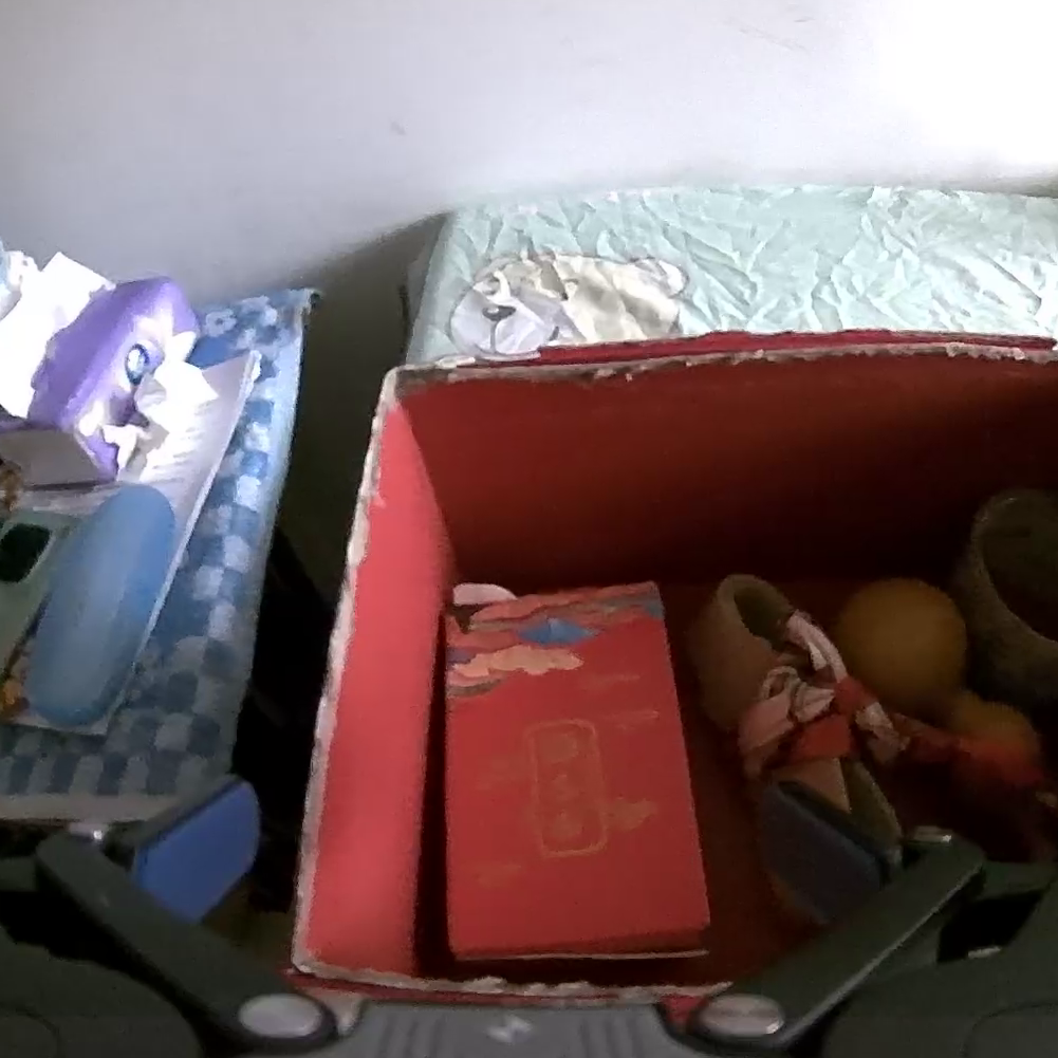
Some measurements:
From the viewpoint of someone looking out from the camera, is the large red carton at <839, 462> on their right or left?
right

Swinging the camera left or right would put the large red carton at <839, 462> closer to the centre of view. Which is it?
right

